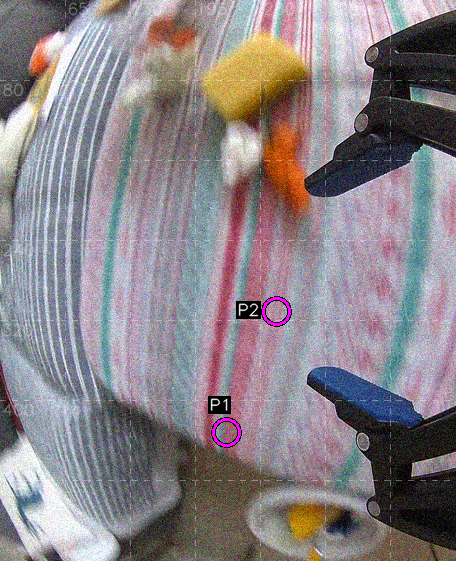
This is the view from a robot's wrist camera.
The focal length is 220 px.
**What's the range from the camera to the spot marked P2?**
201 mm.

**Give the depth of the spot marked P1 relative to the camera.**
233 mm.

